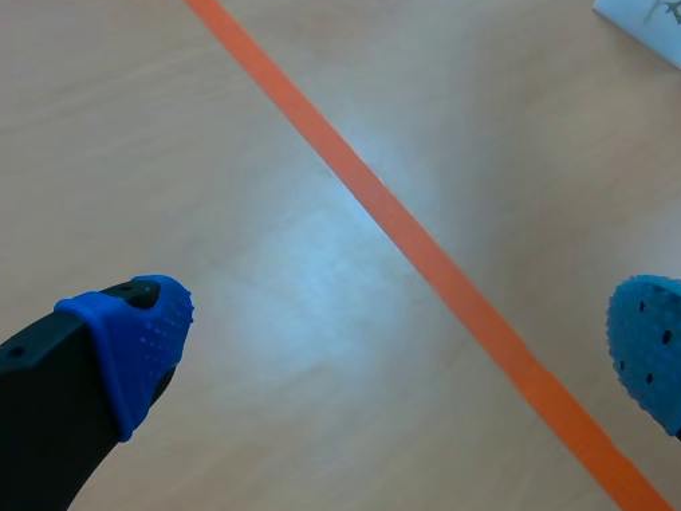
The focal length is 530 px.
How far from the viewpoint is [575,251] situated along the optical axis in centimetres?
28.6

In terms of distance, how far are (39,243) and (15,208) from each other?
0.091 feet

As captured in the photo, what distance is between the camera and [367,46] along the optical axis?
1.168ft

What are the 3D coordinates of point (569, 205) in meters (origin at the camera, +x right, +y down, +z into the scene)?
(0.132, -0.029, 0.300)

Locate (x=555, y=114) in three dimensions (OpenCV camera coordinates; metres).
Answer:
(0.137, -0.090, 0.333)

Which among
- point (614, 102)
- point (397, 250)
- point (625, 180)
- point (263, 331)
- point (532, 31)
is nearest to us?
point (263, 331)

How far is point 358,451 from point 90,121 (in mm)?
243

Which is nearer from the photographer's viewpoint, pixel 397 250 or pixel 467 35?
pixel 397 250

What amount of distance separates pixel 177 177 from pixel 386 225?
120 mm

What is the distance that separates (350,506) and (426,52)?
0.928ft

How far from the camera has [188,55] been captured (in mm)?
345

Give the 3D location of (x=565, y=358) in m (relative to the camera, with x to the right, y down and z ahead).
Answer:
(0.112, 0.051, 0.256)

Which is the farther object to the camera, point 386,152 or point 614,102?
point 614,102

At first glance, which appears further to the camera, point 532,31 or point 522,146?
point 532,31

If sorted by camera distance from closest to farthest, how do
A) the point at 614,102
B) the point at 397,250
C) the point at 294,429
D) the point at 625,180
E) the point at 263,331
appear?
1. the point at 294,429
2. the point at 263,331
3. the point at 397,250
4. the point at 625,180
5. the point at 614,102

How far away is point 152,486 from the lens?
223 millimetres

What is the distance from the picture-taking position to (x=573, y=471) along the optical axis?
0.757ft

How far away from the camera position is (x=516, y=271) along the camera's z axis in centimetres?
27.9

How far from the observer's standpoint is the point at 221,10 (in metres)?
0.368

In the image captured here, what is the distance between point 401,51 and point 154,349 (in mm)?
309

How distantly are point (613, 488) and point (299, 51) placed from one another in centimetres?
30.8

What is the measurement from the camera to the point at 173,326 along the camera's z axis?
0.103 metres

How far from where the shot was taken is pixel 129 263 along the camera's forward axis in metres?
0.273
